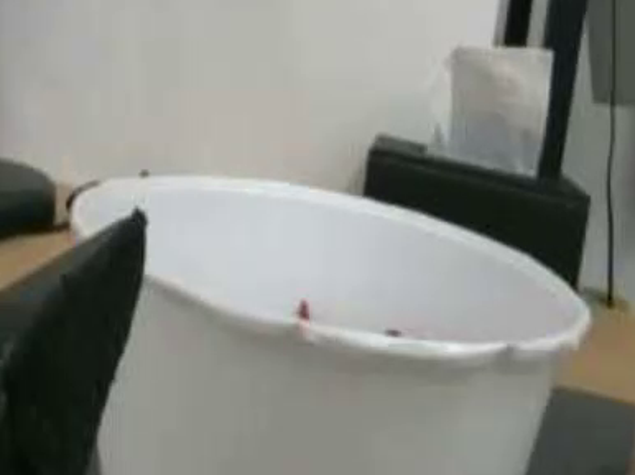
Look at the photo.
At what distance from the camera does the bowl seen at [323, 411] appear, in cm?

It's about 27.5 centimetres away.

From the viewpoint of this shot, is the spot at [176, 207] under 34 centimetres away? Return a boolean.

false

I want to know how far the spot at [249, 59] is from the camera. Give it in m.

It's roughly 0.842 metres from the lens.

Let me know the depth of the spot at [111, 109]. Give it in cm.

86.9 centimetres.

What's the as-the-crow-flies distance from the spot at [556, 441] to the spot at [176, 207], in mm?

It's about 250 millimetres.

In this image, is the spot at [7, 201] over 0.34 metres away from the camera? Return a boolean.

true

